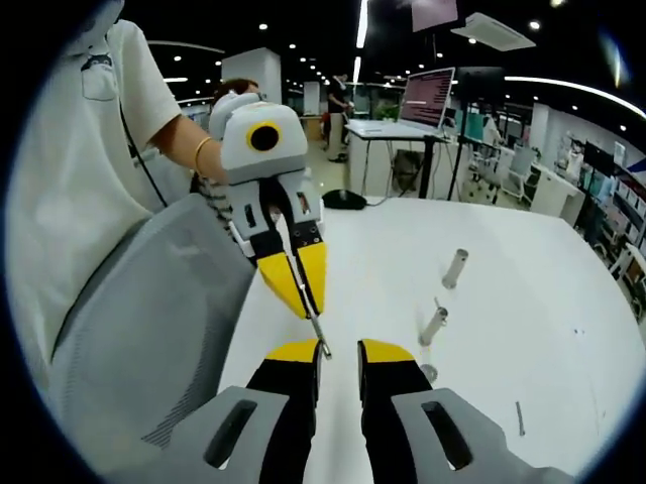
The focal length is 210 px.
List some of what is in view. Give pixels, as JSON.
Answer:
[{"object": "held cotter pin", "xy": [320, 337]}]

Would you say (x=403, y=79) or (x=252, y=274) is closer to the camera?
(x=252, y=274)

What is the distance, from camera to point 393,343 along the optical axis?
231 millimetres

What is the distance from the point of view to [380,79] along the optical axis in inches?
164.54

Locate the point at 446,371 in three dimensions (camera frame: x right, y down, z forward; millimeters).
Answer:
(131, 145, 192)

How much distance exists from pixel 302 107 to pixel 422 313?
594.2 centimetres

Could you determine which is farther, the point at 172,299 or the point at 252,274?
the point at 252,274

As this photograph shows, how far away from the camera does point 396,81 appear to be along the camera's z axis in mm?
4128

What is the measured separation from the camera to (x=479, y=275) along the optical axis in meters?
0.314

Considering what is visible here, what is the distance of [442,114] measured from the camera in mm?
481

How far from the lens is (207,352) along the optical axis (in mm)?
223

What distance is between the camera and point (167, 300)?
193mm

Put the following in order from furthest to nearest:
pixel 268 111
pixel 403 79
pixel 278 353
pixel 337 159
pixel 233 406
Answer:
pixel 403 79
pixel 337 159
pixel 268 111
pixel 278 353
pixel 233 406

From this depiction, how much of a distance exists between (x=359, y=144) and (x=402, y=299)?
1.865 meters

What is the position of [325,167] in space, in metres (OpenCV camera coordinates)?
(-0.131, -1.274, 3.303)

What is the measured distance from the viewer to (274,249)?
142mm

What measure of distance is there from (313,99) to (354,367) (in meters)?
5.994

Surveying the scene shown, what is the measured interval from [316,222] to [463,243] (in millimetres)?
365
